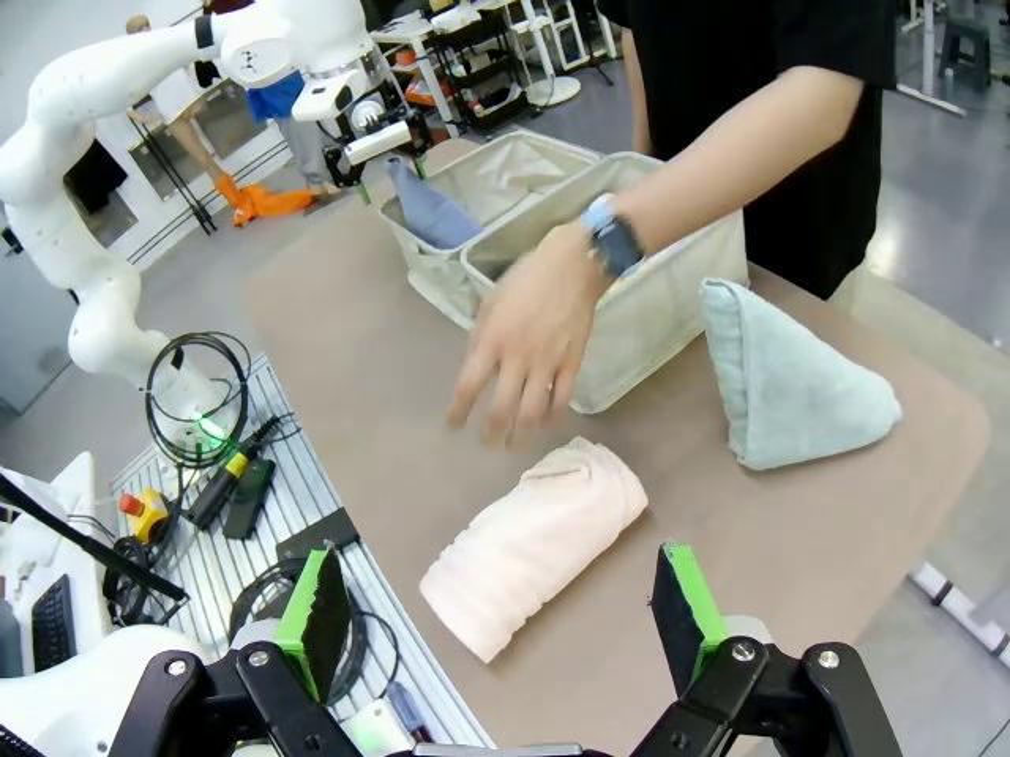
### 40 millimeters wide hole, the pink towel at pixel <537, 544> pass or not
nope

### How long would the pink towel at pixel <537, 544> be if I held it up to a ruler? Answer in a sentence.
From one end to the other, the pink towel at pixel <537, 544> is roughly 21.5 centimeters.

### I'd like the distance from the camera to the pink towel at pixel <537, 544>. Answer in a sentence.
The pink towel at pixel <537, 544> sits 47.4 centimeters from the camera.

